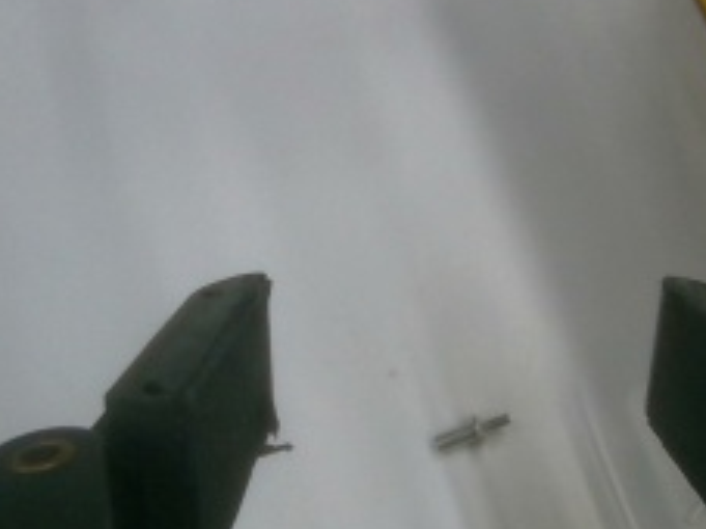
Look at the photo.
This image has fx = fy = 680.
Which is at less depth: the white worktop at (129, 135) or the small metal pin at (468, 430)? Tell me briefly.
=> That's the small metal pin.
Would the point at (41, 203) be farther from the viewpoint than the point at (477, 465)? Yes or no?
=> yes
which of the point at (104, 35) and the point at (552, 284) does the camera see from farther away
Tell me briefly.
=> Probably the point at (104, 35).
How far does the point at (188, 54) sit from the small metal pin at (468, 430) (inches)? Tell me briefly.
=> I'd say 5.9 inches.
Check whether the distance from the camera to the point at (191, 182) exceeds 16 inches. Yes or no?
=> no
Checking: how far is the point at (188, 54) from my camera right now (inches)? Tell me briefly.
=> Roughly 8.9 inches.
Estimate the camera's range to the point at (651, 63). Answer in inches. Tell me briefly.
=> I'd estimate 8.9 inches.
